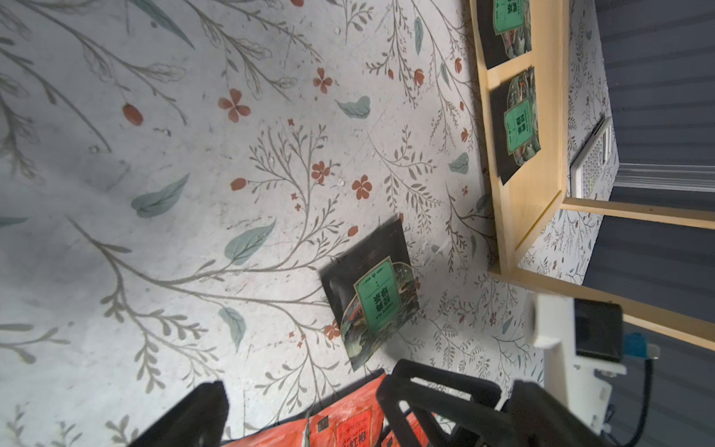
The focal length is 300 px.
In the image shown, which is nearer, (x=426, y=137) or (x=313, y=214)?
(x=313, y=214)

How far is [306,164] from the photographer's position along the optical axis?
0.18 metres

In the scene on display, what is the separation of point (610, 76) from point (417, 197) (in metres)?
0.57

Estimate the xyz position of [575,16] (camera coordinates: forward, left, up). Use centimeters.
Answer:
(40.0, -29.4, 26.0)

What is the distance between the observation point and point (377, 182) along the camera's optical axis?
0.22 metres

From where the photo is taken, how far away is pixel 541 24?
299mm

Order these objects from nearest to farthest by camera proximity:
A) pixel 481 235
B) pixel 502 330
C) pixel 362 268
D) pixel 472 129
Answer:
1. pixel 362 268
2. pixel 472 129
3. pixel 481 235
4. pixel 502 330

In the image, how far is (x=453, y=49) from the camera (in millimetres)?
251

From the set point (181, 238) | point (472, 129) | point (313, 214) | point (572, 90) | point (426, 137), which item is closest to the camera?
point (181, 238)

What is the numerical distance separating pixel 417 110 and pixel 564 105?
247 mm

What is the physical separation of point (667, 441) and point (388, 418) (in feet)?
2.24

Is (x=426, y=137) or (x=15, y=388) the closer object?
(x=15, y=388)

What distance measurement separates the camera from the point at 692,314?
564 mm

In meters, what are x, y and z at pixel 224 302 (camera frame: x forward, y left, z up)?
(0.164, 0.071, -0.040)

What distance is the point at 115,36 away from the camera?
12.1cm

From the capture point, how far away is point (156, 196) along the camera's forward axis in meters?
0.14

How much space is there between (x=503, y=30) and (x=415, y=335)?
25.7cm

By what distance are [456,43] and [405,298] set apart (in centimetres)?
20.8

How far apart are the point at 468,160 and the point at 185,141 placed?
241 millimetres

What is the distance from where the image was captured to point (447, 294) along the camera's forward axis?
0.30 meters

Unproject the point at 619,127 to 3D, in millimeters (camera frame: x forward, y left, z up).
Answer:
(636, -565, 192)

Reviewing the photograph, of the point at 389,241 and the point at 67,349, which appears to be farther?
the point at 389,241

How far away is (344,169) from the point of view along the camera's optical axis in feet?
0.66
